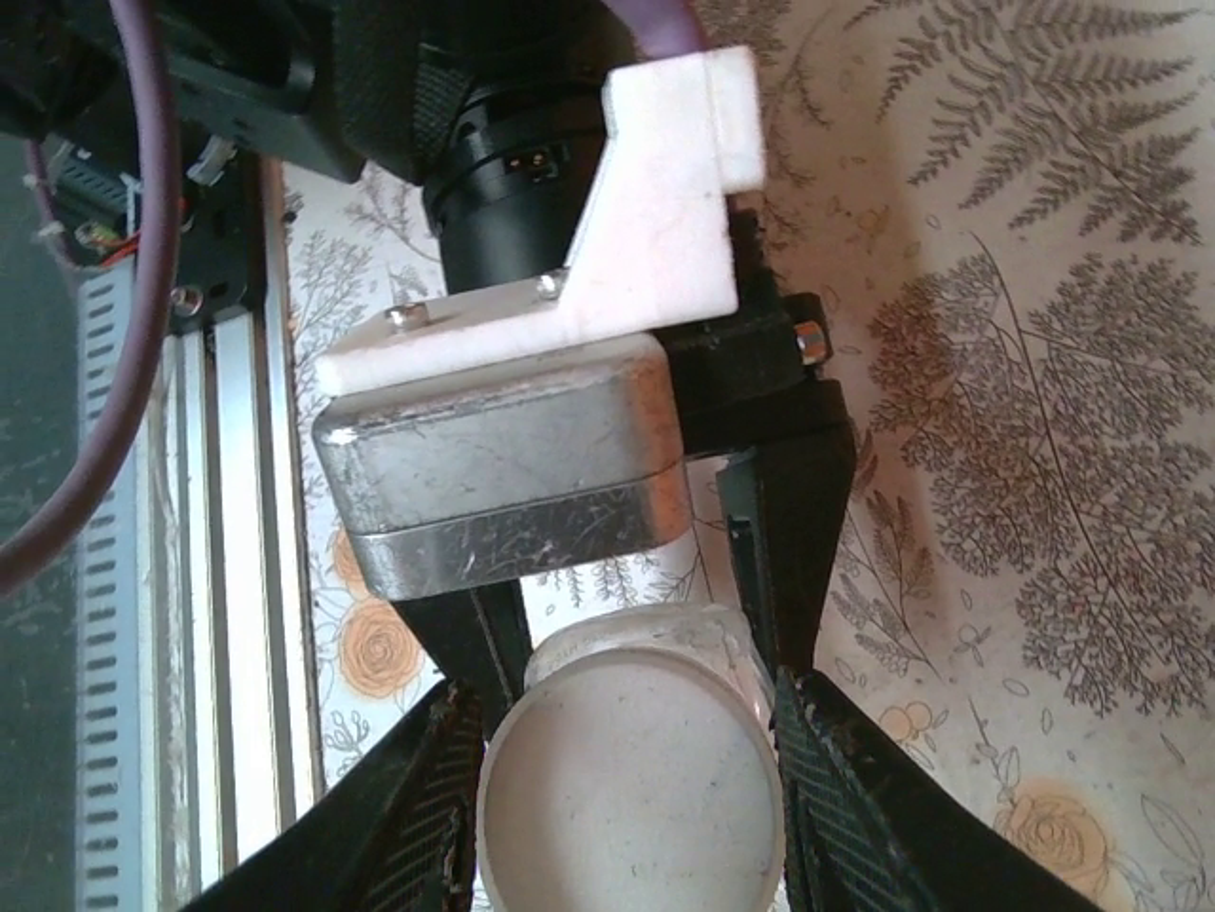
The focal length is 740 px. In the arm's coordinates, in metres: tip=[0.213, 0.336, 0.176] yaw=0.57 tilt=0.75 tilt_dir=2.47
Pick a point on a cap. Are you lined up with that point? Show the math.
Cap: pixel (627, 808)
Where the gripper would land if lowered vertically: (625, 710)
Gap right in the image ≈ 0.001 m
Gap up in the image ≈ -0.011 m
Image right, in the arm's axes = (cos(yaw), sin(yaw)) = (cos(0.57), sin(0.57)) = (0.842, 0.540)
Image up, in the arm's axes = (-sin(yaw), cos(yaw)) = (-0.540, 0.842)
Move = gap right × image right + gap up × image up = 0.001 × (0.842, 0.540) + (-0.011) × (-0.540, 0.842) = (0.007, -0.009) m
Target = tip + move = (0.213, 0.336) + (0.007, -0.009) = (0.220, 0.327) m
Length of the move = √(0.007² + (-0.009)²) = 0.011 m
Lined up (within 0.02 m)? 0.011 < 0.02, so yes
